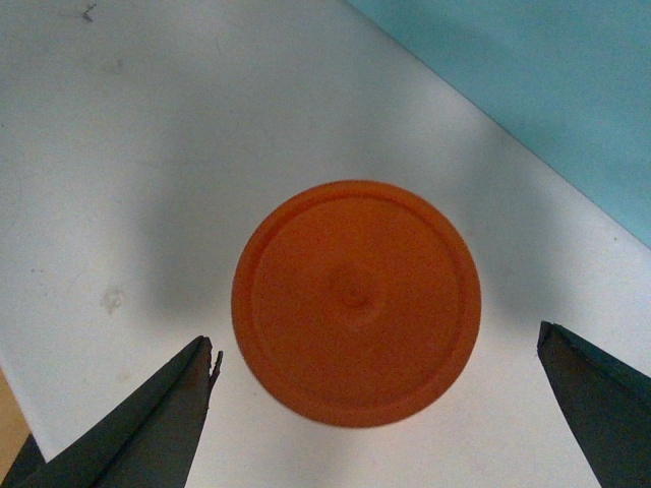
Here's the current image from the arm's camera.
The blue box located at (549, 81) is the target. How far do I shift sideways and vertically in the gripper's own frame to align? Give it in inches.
2.5 right, 2.0 up
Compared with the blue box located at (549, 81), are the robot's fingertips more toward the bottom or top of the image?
bottom
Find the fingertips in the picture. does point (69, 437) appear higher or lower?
lower
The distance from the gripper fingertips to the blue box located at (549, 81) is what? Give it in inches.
4.1
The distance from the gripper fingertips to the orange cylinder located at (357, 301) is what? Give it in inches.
1.2
